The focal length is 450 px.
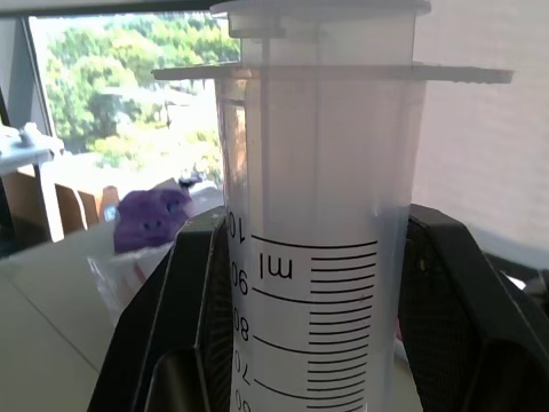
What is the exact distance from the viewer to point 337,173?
0.072 m

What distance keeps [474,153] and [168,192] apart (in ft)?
1.498

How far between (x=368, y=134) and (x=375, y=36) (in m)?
0.015

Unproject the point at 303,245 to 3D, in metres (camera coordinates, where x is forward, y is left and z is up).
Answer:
(0.076, -0.005, -0.007)

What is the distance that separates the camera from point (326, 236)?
75mm

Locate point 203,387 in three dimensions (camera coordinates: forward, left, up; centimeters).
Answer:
(6.4, 1.0, -2.6)

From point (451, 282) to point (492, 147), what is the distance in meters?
0.663

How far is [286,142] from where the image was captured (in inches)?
2.81

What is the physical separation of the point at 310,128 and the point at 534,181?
2.260ft

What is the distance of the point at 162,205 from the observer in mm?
654

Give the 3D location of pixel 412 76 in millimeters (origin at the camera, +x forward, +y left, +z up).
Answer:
(68, -21, 20)

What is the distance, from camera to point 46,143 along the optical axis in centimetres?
127.3

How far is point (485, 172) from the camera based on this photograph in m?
0.681

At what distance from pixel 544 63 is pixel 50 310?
68.2 cm

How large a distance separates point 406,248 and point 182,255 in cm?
4.2

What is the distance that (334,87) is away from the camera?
68mm

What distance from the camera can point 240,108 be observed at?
0.240 ft

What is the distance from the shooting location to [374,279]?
80 mm
